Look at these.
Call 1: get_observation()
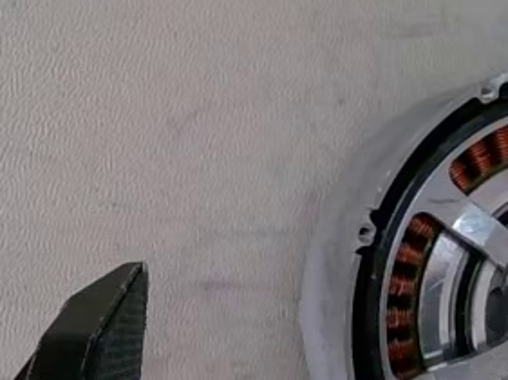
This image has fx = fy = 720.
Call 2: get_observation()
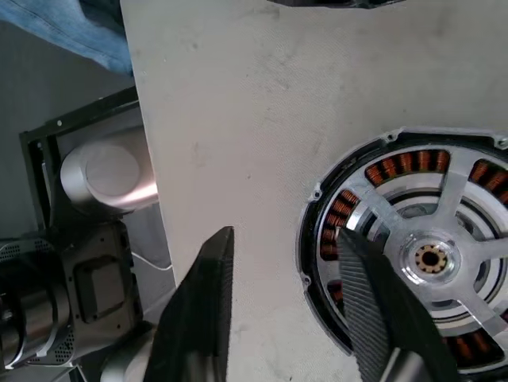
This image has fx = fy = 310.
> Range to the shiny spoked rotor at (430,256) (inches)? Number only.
3.8
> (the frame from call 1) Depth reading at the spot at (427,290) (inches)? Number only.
5.1
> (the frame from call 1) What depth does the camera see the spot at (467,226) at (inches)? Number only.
5.1
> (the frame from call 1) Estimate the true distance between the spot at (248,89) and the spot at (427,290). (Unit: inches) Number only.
2.2
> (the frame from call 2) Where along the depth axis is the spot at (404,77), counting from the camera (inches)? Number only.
5.8
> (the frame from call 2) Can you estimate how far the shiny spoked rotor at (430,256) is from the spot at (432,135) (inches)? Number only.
1.5
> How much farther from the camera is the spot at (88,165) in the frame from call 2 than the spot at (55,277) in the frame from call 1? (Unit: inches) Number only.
8.0
